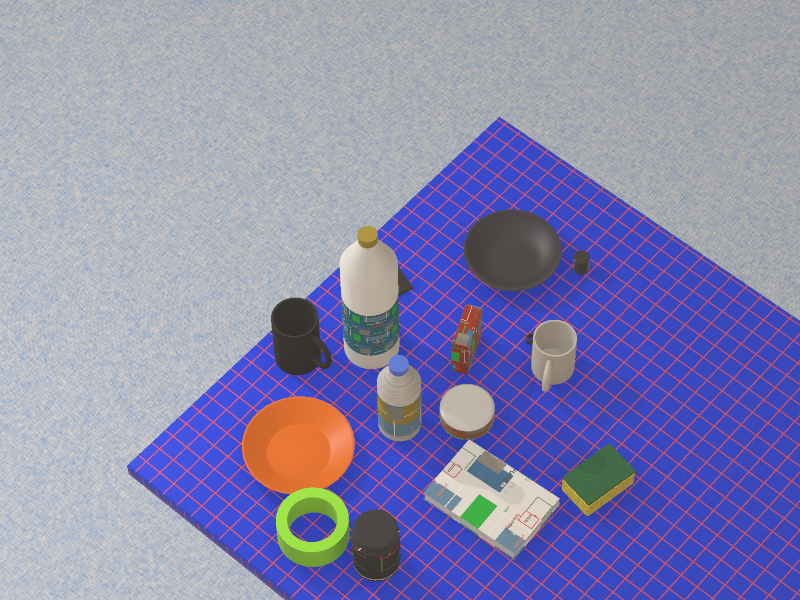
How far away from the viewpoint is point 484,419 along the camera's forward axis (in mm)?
3779

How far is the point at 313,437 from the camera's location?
3800 mm

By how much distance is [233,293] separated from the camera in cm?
492.1

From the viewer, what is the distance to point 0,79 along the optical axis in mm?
5226

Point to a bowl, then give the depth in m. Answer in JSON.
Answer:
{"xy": [512, 250], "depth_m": 3.988}

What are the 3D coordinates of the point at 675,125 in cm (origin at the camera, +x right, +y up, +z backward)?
(57.7, 36.6, -514.1)

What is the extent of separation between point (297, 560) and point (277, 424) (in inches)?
9.48

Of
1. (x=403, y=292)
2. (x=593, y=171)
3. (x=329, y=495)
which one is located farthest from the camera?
(x=593, y=171)

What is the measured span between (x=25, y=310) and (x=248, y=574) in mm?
752

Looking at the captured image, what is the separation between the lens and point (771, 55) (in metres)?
5.240

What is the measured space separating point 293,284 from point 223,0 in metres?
0.762

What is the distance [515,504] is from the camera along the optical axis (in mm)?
3713

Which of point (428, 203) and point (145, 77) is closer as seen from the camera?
point (428, 203)

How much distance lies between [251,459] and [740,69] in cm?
189.0

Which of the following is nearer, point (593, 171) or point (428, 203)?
point (428, 203)

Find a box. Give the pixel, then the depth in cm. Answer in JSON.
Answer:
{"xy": [466, 339], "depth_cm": 380.3}

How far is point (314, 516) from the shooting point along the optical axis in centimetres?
372.9

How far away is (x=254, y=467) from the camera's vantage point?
375.5cm

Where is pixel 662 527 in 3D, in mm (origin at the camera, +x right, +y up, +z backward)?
(397, -344, -3713)
